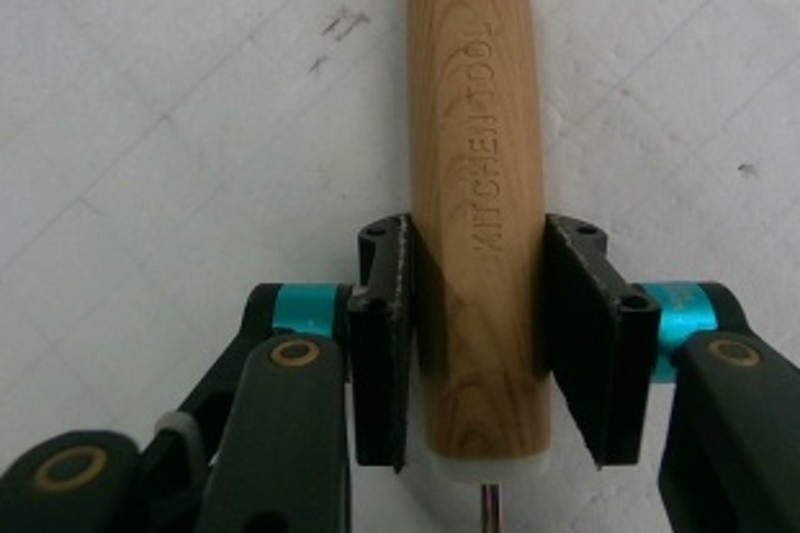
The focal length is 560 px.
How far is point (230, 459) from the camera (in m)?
0.051
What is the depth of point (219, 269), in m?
0.111
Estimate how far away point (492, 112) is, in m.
0.098
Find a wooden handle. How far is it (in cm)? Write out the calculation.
Location: (477, 184)
Opposite edges: (412, 199), (540, 194)
Apparent span = √((540 - 412)² + (199 - 194)²) = 128 px
Actual span ≈ 2.1 cm
Distance = focal length · actual span / apparent span = 560 · 2.1 / 128 = 9.2 cm
